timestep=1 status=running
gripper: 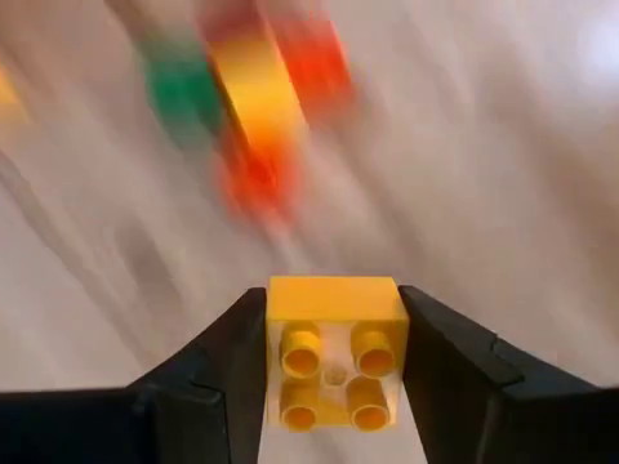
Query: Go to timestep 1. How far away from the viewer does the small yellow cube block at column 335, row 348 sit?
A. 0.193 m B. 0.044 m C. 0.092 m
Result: C
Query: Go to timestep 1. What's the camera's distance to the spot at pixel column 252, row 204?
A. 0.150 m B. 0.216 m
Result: B
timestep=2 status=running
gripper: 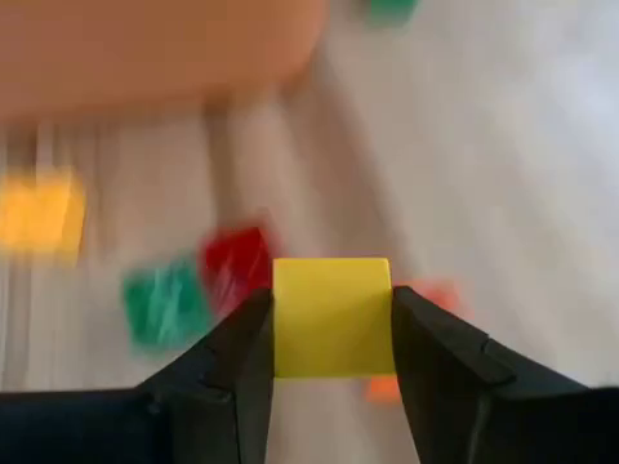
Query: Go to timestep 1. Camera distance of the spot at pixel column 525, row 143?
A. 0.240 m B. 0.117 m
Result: A
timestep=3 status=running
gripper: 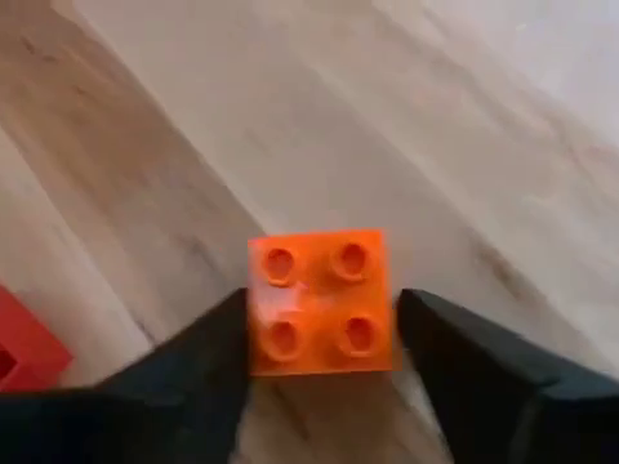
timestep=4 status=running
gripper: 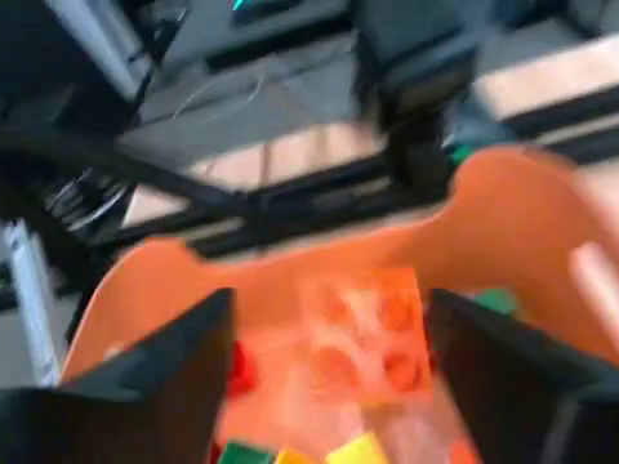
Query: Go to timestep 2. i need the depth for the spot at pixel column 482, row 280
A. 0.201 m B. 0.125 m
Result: A
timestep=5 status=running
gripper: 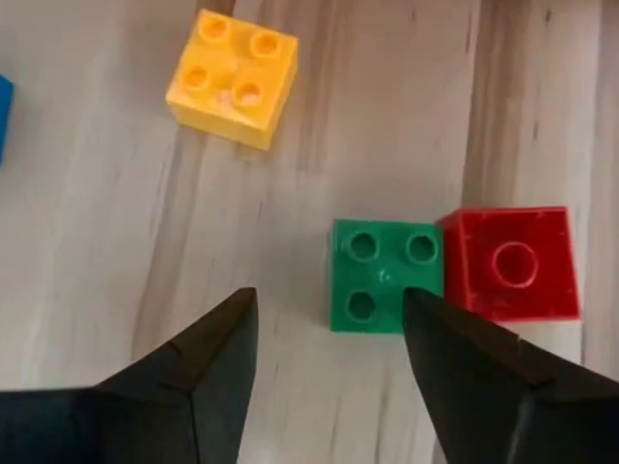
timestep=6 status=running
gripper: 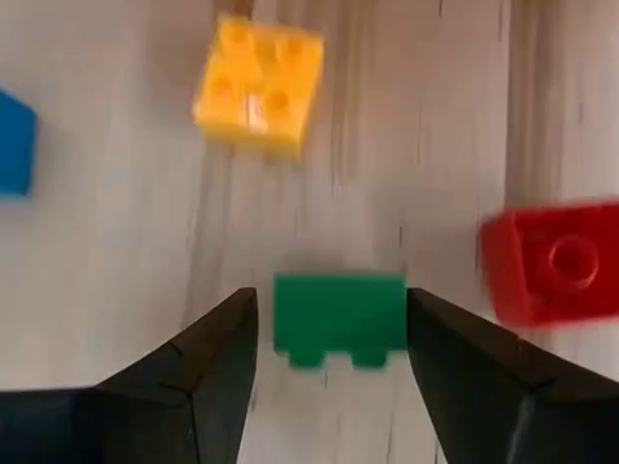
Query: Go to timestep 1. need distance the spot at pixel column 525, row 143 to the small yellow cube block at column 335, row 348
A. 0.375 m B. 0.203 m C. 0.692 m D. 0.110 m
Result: B
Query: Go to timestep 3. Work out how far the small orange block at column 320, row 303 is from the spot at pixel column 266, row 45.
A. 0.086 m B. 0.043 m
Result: A
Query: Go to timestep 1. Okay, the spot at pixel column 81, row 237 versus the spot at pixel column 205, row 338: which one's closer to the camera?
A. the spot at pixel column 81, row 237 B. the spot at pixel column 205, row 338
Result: B
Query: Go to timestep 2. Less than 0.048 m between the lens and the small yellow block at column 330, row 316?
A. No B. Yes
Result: A
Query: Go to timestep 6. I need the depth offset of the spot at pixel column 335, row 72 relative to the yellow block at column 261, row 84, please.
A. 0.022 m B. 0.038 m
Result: A
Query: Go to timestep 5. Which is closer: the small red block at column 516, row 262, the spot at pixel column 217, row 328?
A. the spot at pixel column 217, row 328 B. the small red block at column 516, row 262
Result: A
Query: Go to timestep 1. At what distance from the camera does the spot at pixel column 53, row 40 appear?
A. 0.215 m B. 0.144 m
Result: A
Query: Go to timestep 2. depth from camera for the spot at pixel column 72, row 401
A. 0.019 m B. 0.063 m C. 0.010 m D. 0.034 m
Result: D
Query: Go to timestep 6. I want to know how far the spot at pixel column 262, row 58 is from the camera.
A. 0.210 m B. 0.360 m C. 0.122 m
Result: C
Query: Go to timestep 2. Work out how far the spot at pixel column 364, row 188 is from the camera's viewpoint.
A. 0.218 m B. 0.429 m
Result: A
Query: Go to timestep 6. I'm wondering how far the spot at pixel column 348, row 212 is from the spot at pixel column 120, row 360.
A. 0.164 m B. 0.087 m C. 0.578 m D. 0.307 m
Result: B
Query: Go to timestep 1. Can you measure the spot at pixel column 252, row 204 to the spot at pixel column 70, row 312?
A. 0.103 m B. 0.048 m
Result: A
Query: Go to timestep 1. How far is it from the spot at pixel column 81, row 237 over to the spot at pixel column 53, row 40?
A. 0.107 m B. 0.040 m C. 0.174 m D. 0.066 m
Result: A
